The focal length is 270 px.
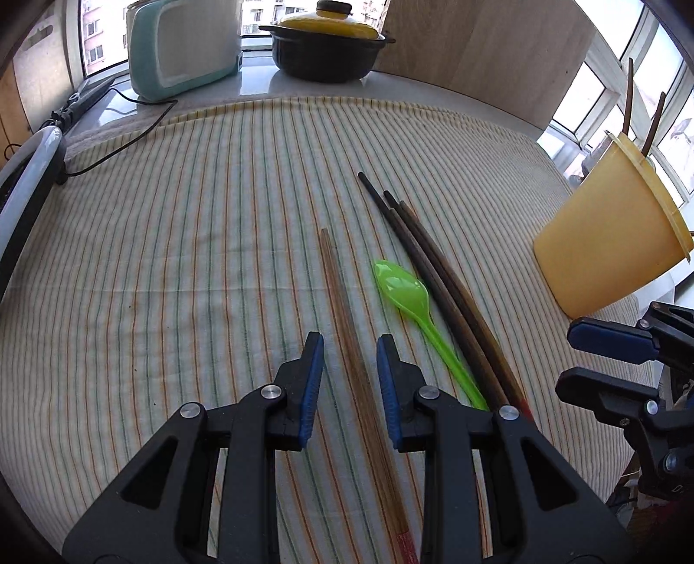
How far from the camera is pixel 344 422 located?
0.365 ft

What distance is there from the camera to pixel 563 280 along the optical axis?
171mm

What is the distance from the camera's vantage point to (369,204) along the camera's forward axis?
0.183m

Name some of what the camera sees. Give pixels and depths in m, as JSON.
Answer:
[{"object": "striped cloth", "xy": [174, 243], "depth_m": 0.134}]

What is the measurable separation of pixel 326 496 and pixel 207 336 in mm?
96

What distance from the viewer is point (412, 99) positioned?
1.079 feet

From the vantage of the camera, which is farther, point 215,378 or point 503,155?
point 503,155

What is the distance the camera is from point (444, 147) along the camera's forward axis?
0.835 ft

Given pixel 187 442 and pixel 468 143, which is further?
pixel 468 143

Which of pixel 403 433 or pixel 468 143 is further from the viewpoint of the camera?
pixel 468 143

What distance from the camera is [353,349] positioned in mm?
130

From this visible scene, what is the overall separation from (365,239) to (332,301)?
48 mm

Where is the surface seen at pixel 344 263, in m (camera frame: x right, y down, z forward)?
(-0.002, -0.006, 0.154)

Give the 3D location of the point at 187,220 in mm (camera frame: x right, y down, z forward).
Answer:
(-101, -34, 144)

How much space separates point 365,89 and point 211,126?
224mm

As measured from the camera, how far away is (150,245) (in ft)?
0.425

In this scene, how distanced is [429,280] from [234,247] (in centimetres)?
11.7

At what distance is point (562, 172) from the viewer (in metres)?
0.388
